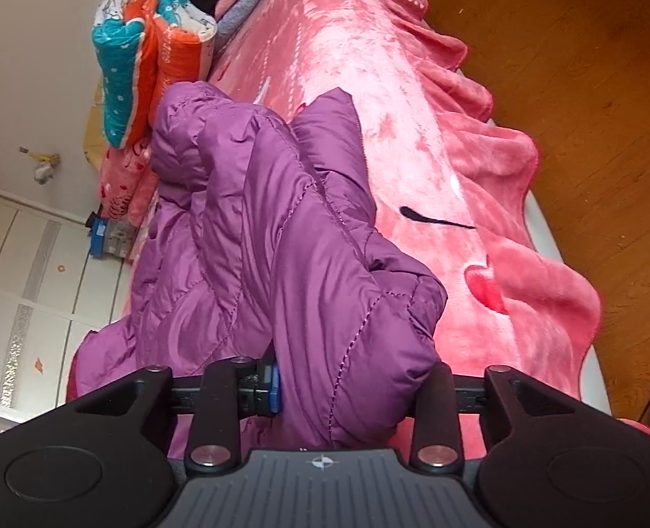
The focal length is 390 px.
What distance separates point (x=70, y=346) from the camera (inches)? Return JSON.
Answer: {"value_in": 87}
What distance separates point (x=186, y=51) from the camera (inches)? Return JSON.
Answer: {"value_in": 43}
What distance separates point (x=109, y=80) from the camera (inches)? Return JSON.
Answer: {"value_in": 44}
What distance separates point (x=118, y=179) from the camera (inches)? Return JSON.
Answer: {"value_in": 64}
